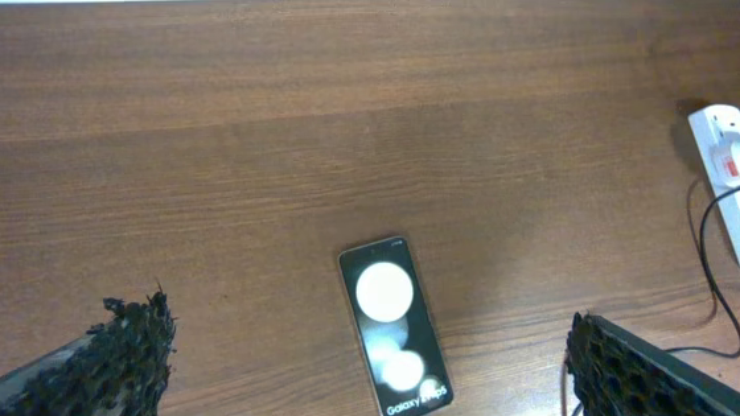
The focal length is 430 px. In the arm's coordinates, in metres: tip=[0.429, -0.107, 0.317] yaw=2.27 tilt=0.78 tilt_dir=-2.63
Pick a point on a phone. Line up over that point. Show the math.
Phone: pixel (399, 346)
Where the gripper would land: (310, 321)
Offset right in the picture ≈ 0.086 m
Offset up in the picture ≈ -0.022 m
Picture right, in the arm's axes = (cos(yaw), sin(yaw)) = (cos(2.27), sin(2.27)) = (-0.644, 0.765)
Picture up, in the arm's axes = (-sin(yaw), cos(yaw)) = (-0.765, -0.644)
Move = offset right × picture right + offset up × picture up = 0.086 × (-0.644, 0.765) + (-0.022) × (-0.765, -0.644) = (-0.039, 0.080) m
New position = tip + move = (0.429, -0.107) + (-0.039, 0.080) = (0.390, -0.027) m
Length of the move = √((-0.039)² + 0.080²) = 0.089 m
Lined up already (within 0.02 m)? 0.089 ≥ 0.02, so no
